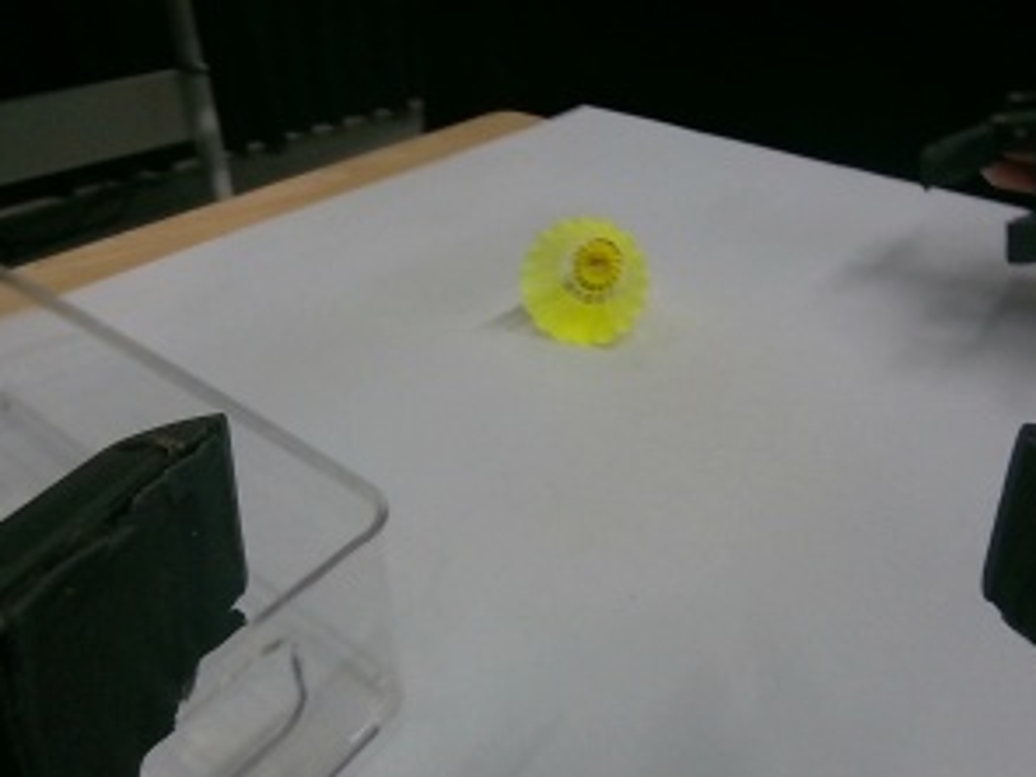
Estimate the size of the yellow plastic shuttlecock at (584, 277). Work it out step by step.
Physical span ≈ 6.2 cm
Opposite edges: (584, 218), (584, 344)
Span in the image = 344 - 218 = 126 px
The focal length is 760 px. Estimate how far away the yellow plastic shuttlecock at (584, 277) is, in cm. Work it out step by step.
Distance from the camera = focal length * physical span / span in the image = 760 * 6.2 / 126 = 37.4 cm
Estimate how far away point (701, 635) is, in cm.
25.2
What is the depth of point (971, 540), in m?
0.291
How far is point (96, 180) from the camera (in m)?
1.476
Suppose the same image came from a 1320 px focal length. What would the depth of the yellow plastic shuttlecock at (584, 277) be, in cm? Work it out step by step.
Distance from the camera = focal length * physical span / span in the image = 1320 * 6.2 / 126 = 65.0 cm
